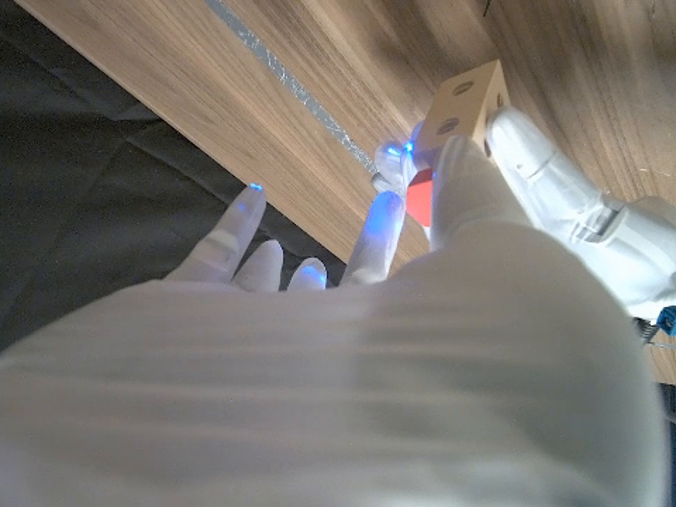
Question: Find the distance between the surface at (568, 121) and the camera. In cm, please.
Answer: 31.3 cm

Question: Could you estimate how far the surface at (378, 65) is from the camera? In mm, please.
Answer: 317 mm

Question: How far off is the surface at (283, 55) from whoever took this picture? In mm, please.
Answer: 338 mm

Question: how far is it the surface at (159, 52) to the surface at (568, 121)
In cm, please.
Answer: 45.9 cm

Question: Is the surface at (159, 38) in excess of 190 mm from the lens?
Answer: yes

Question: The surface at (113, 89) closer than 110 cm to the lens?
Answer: yes

